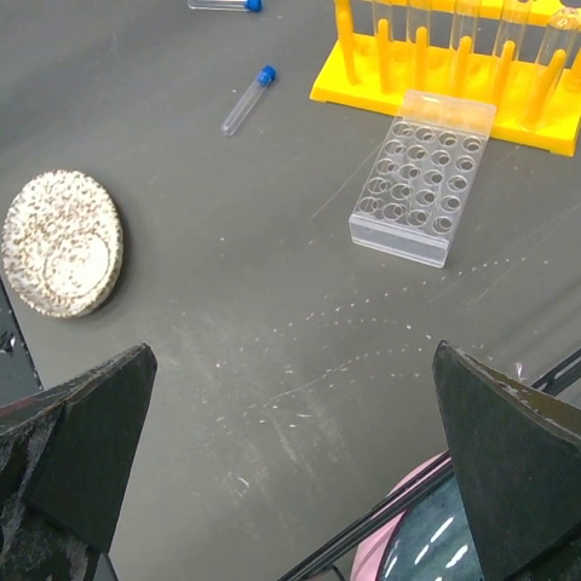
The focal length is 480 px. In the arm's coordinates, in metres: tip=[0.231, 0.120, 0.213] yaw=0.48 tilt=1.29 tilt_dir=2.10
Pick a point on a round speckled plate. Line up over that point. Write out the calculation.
Round speckled plate: at (61, 245)
Spot straight below the gripper: (339, 439)
Gap right in the picture ≈ -0.252 m
Gap up in the picture ≈ 0.176 m
Picture right, in the arm's axes = (cos(yaw), sin(yaw)) = (cos(0.48), sin(0.48)) = (0.887, 0.462)
Picture up, in the arm's axes = (-sin(yaw), cos(yaw)) = (-0.462, 0.887)
Move = gap right · picture right + gap up · picture up = -0.252 · (0.887, 0.462) + 0.176 · (-0.462, 0.887) = (-0.305, 0.040) m
Target = tip + move = (0.231, 0.120) + (-0.305, 0.040) = (-0.074, 0.160) m
Length of the move = √((-0.305)² + 0.040²) = 0.308 m
Lined up already (within 0.02 m)? 0.308 ≥ 0.02, so no
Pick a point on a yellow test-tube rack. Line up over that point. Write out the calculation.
Yellow test-tube rack: at (540, 97)
Spot straight below the gripper: (339, 439)
Gap right in the picture ≈ 0.164 m
Gap up in the picture ≈ 0.241 m
Picture right, in the arm's axes = (cos(yaw), sin(yaw)) = (cos(0.48), sin(0.48)) = (0.887, 0.462)
Picture up, in the arm's axes = (-sin(yaw), cos(yaw)) = (-0.462, 0.887)
Move = gap right · picture right + gap up · picture up = 0.164 · (0.887, 0.462) + 0.241 · (-0.462, 0.887) = (0.034, 0.290) m
Target = tip + move = (0.231, 0.120) + (0.034, 0.290) = (0.265, 0.410) m
Length of the move = √(0.034² + 0.290²) = 0.292 m
Lined up already (within 0.02 m)? 0.292 ≥ 0.02, so no
